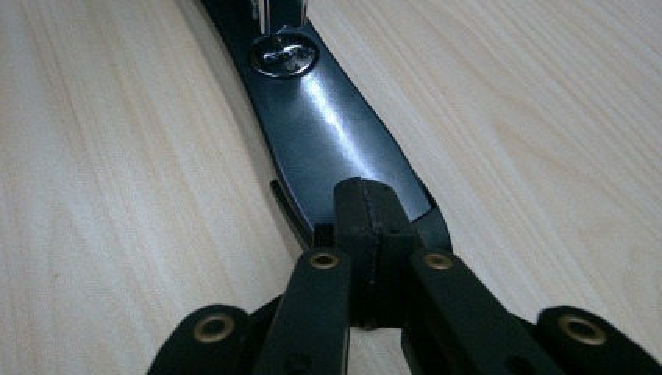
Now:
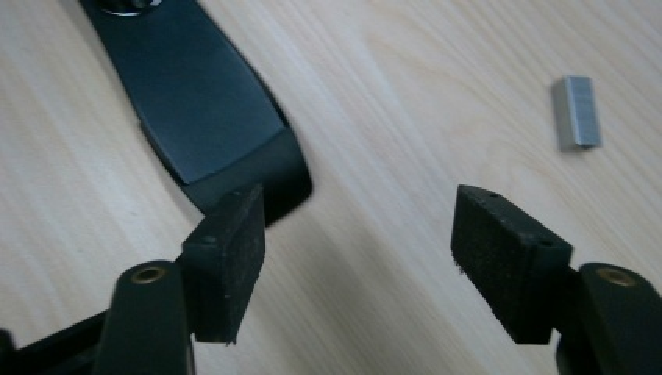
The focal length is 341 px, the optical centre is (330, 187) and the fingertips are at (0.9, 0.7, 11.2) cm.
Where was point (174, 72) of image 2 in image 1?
[319, 135]
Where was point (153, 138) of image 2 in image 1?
[290, 195]
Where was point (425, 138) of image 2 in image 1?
[561, 235]
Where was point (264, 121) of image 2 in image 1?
[413, 198]
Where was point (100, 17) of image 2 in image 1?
[250, 74]
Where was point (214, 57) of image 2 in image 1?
[360, 126]
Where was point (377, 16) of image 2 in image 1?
[503, 105]
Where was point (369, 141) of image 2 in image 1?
[503, 230]
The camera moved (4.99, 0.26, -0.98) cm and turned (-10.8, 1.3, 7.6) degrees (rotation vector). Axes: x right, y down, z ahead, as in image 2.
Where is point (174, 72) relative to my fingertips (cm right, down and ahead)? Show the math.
Same point in image 1: (319, 135)
Lens distortion: small
Corrected for the turn = (319, 135) rotated by (10.8, -1.3, -7.6) degrees = (299, 69)
Parallax in x = 299 - 174 = 125 px
Pixels from centre = 299 - 330 = -31 px
Depth = (focal length * move right - pixels from centre * move ahead) / parallax = (341 * 4.99 - (-31) * (-0.98)) / 125 = (1701.59 - 30.38) / 125 = 1671.21 / 125 = 13.4 cm
Right of the camera = (x - centre x) * depth / focal length = (174 - 330) * 13.4 / 341 = -6.1 cm
Down from the camera = (y - centre y) * depth / focal length = (72 - 187) * 13.4 / 341 = -4.5 cm
From the fingertips = (right, down, depth) - fingertips = (-6.1, -4.5, 13.4) - (0.9, 0.7, 11.2) = (-7.0, -5.2, 2.2) cm
If I closed now, would that point be between the fingertips? no
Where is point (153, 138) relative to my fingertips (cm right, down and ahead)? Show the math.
Same point in image 1: (290, 195)
Lens distortion: small
Corrected for the turn = (290, 195) rotated by (10.8, -1.3, -7.6) degrees = (279, 136)
Parallax in x = 279 - 153 = 126 px
Pixels from centre = 279 - 330 = -51 px
Depth = (focal length * move right - pixels from centre * move ahead) / parallax = (341 * 4.99 - (-51) * (-0.98)) / 126 = (1701.59 - 49.98) / 126 = 1651.61 / 126 = 13.1 cm
Right of the camera = (x - centre x) * depth / focal length = (153 - 330) * 13.1 / 341 = -6.8 cm
Down from the camera = (y - centre y) * depth / focal length = (138 - 187) * 13.1 / 341 = -1.9 cm
From the fingertips = (right, down, depth) - fingertips = (-6.8, -1.9, 13.1) - (0.9, 0.7, 11.2) = (-7.7, -2.6, 1.9) cm
If I closed now, would that point be between the fingertips? no
